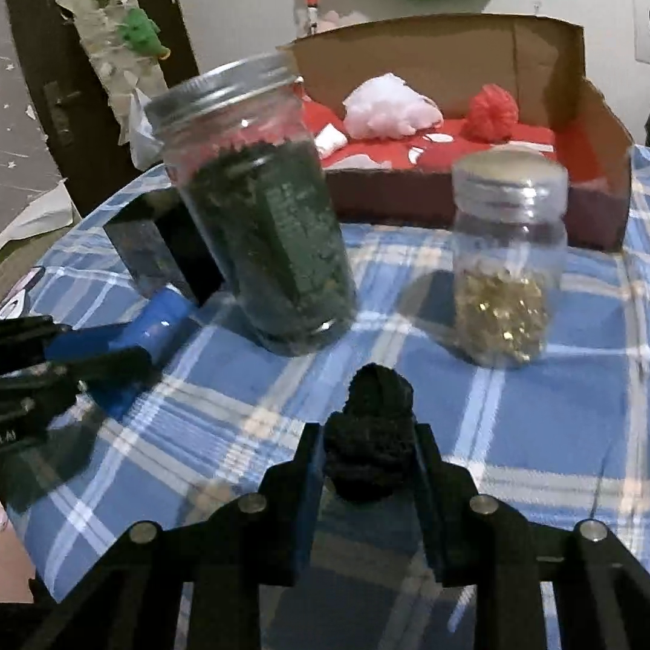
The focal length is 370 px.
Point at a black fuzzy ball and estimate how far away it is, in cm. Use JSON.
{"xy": [371, 442], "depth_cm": 10.8}
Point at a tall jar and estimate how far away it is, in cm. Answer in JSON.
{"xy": [268, 224], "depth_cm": 12.4}
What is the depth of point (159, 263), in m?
0.197
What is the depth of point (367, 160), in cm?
27.9
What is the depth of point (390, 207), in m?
0.224
